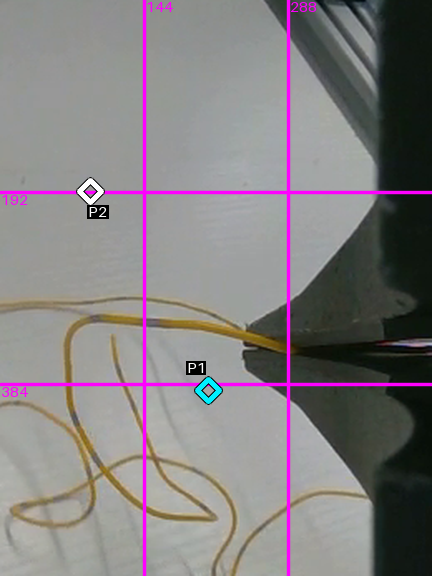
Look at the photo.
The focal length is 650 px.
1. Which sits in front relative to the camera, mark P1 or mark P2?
Mark P1.
